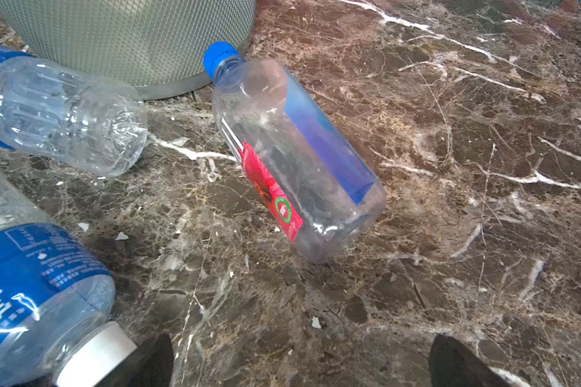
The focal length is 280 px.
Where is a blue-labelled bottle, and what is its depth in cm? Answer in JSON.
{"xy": [0, 94], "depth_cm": 17.4}
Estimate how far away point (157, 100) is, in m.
0.258
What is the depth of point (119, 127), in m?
0.200
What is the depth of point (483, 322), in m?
0.207
